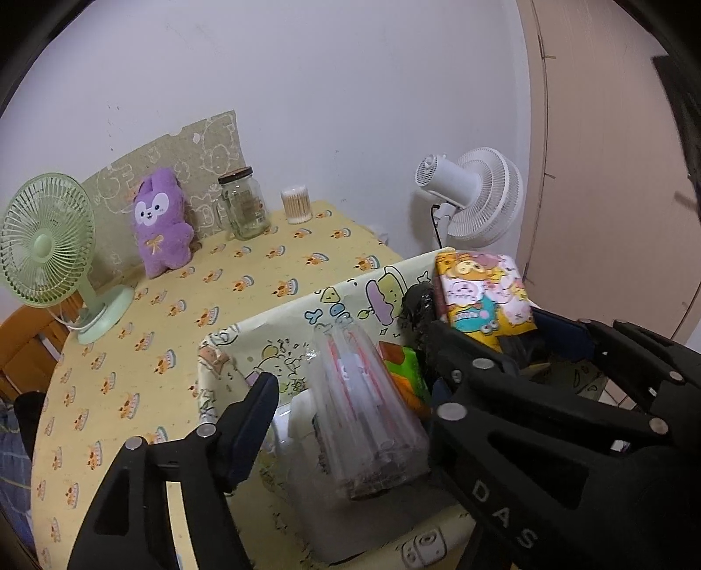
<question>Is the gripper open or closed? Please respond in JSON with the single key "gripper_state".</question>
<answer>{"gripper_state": "open"}</answer>
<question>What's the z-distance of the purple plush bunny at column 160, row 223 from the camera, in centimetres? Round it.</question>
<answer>41 cm.</answer>
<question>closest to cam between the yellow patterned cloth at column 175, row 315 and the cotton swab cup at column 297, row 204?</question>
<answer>Should be the yellow patterned cloth.</answer>
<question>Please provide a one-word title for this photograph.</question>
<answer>Tabletop</answer>
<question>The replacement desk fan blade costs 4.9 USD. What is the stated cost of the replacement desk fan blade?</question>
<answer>The replacement desk fan blade costs 4.9 USD.</answer>
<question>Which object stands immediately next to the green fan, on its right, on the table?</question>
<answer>The purple plush toy</answer>
